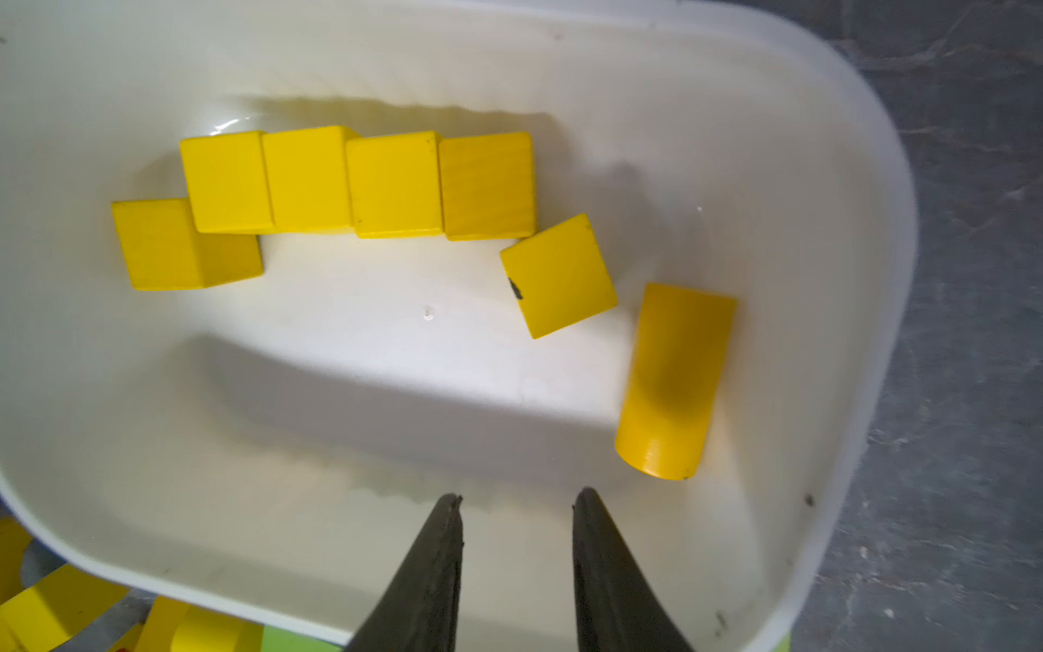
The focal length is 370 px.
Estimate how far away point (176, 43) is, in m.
0.116
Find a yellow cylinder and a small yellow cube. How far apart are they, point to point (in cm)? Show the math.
Yellow cylinder: pixel (686, 318), depth ≈ 12.2 cm
Small yellow cube: pixel (555, 268), depth ≈ 12.1 cm
Offset in the image plane ≈ 4.6 cm
Depth offset = 12.2 - 12.1 = 0.1 cm
Total distance = sqrt(offset in the image plane^2 + depth offset^2) = sqrt(4.6^2 + 0.1^2) = 4.6 cm
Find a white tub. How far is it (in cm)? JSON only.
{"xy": [240, 433], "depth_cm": 16.7}
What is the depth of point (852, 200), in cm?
8.0
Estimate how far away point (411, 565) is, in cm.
7.1
